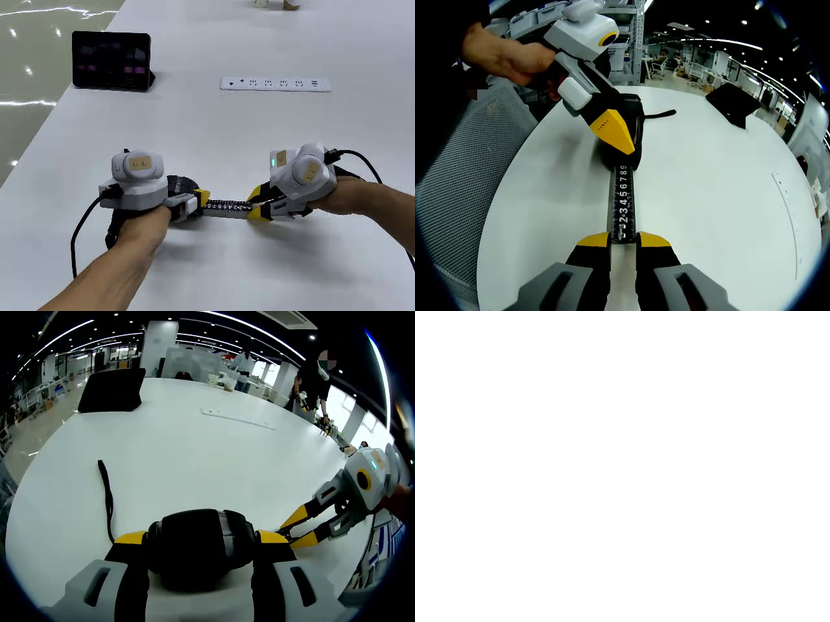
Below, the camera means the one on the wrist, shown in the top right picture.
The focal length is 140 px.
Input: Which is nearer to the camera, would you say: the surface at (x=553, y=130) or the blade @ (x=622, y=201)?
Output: the blade @ (x=622, y=201)
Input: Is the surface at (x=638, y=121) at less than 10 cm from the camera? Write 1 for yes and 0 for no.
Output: 0
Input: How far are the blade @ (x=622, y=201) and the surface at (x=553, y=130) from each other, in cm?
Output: 21.1 cm
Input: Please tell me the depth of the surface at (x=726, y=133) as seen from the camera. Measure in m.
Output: 0.280 m
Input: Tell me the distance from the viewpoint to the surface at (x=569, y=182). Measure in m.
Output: 0.166 m
